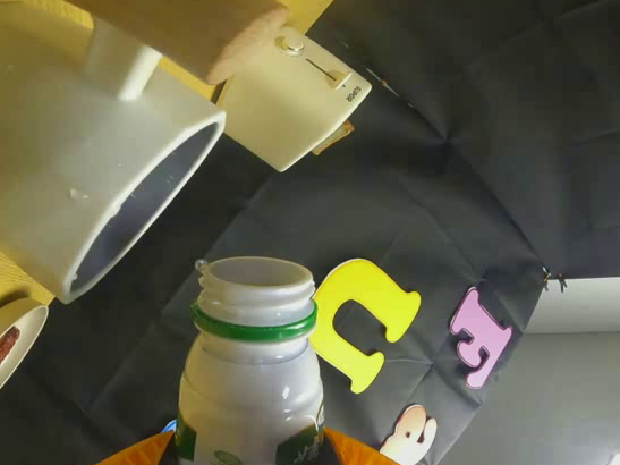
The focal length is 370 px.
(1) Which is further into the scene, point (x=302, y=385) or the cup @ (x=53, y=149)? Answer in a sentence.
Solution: Comparing the cup @ (x=53, y=149) and point (x=302, y=385), the more distant object is point (x=302, y=385).
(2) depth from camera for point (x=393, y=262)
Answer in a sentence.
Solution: From where the picture was taken, point (x=393, y=262) is about 106 centimeters away.
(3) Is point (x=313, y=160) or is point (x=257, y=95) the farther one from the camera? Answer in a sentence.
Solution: When point (x=313, y=160) and point (x=257, y=95) are compared by camera distance, the farther is point (x=313, y=160).
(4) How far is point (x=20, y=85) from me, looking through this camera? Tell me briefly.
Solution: Looking through the camera, point (x=20, y=85) is about 7 centimeters away.
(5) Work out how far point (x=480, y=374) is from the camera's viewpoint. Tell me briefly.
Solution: The camera depth at point (x=480, y=374) is 121 centimeters.
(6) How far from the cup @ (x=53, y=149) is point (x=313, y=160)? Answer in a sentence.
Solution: Measured point to point, point (x=313, y=160) and the cup @ (x=53, y=149) are 93 centimeters apart.
